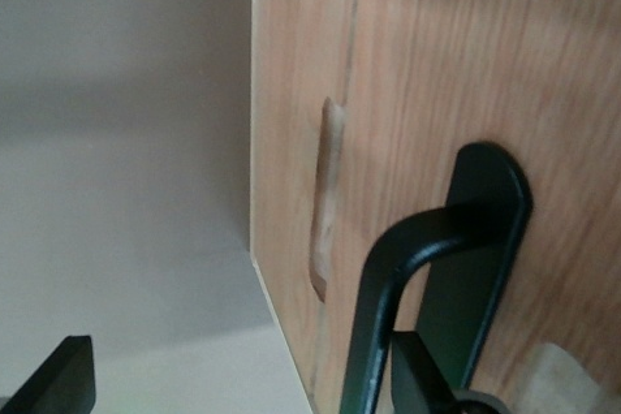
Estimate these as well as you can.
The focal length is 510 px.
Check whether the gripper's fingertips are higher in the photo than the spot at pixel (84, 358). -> yes
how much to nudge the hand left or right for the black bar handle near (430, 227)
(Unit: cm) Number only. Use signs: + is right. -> +5.4
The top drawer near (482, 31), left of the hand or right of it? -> right
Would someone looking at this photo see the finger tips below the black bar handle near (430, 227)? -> yes
